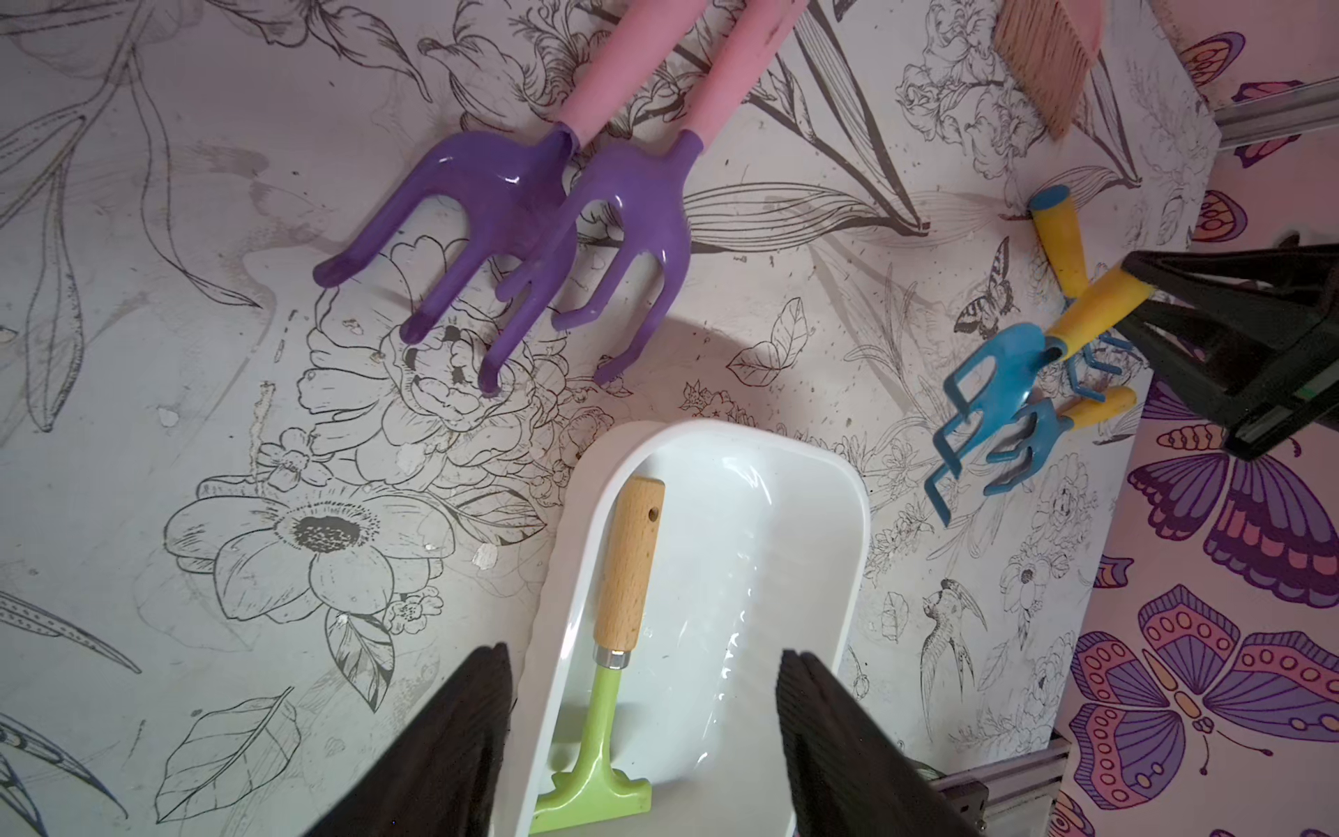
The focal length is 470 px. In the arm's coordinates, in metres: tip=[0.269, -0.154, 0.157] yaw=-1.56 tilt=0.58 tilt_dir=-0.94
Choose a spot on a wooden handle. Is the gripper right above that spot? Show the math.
Wooden handle: pixel (616, 615)
Where the gripper would land: (501, 483)
Error right in the image ≈ 0.045 m
Error up in the image ≈ -0.060 m
Image right, in the arm's axes = (cos(yaw), sin(yaw)) = (cos(-1.56), sin(-1.56)) = (0.011, -1.000)
Image up, in the arm's axes = (-sin(yaw), cos(yaw)) = (1.000, 0.011)
Move = error right × image right + error up × image up = 0.045 × (0.011, -1.000) + (-0.060) × (1.000, 0.011) = (-0.060, -0.046) m
Target = tip + move = (0.269, -0.154) + (-0.060, -0.046) = (0.209, -0.200) m
Distance to move = √((-0.060)² + (-0.046)²) = 0.076 m
Lined up (within 0.02 m)? 0.076 ≥ 0.02, so no
